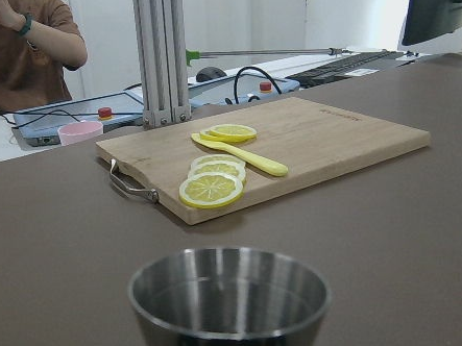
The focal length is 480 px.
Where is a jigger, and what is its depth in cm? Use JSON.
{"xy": [231, 315], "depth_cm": 14.1}
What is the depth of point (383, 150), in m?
0.533
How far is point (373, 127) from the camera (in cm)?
59.6
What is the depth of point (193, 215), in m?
0.429
